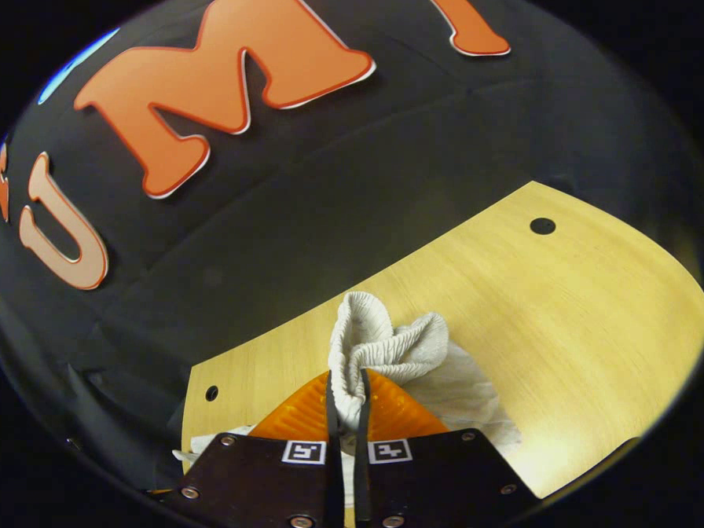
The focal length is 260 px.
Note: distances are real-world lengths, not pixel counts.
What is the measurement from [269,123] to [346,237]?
0.259 meters

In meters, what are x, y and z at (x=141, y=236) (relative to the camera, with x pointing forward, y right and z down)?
(0.326, -0.368, -0.054)

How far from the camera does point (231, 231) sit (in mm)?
381

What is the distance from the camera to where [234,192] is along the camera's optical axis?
1.140 feet

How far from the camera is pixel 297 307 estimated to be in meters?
0.504

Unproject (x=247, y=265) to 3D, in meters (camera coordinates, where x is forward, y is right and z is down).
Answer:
(0.425, -0.188, 0.002)

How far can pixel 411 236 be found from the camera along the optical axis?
0.490 metres

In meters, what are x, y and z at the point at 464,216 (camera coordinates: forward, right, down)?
(0.495, 0.243, -0.115)

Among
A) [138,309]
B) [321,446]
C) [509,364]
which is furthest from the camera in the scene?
[138,309]

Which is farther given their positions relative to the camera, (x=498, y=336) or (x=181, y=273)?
(x=181, y=273)

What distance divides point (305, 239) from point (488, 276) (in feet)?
1.037

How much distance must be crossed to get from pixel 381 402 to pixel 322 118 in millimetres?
392

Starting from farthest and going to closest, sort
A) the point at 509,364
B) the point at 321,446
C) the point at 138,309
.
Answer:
the point at 138,309
the point at 509,364
the point at 321,446

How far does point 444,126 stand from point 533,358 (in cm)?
43.9

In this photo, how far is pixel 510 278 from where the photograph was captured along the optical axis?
336 millimetres

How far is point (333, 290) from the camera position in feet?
1.660

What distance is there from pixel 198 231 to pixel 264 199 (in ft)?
0.428

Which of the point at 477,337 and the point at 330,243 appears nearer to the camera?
the point at 477,337

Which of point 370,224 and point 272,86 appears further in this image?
point 370,224

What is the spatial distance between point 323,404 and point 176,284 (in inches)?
17.83

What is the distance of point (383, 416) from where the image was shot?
2.94 inches

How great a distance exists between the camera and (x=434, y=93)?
330 mm

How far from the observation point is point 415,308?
38.1 centimetres
